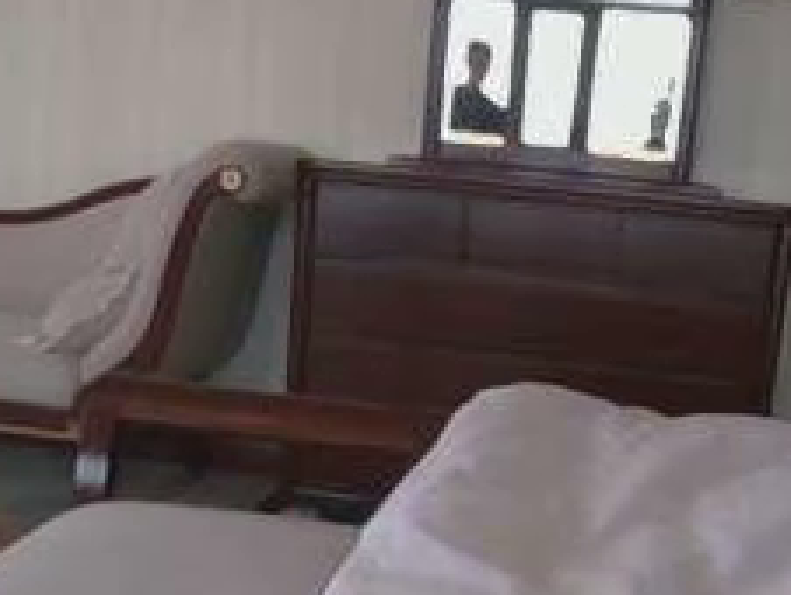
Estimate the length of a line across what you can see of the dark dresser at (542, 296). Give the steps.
Actual size: about 112.7 cm
Opposite edges: (295, 269), (782, 323)
Size in the image = sqrt((782 - 295)^2 + (323 - 269)^2) = 490 px
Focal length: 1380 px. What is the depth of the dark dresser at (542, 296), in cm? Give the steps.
Depth = focal length * actual size / size in the image = 1380 * 112.7 / 490 = 317.4 cm
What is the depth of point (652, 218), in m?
3.12
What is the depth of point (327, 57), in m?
3.55
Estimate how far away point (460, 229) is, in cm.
315.7
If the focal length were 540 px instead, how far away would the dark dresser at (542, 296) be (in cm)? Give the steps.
Depth = focal length * actual size / size in the image = 540 * 112.7 / 490 = 124.2 cm
